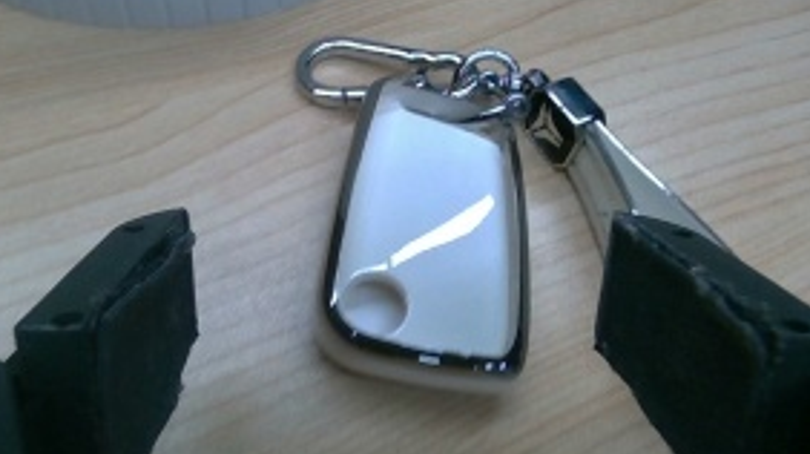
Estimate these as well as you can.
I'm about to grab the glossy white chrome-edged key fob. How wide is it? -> ~3.9 cm.
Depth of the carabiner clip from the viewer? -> ~15.9 cm.
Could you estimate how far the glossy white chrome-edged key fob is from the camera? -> ~11.9 cm.
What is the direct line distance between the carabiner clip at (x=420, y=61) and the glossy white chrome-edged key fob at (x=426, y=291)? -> ~6.7 cm.
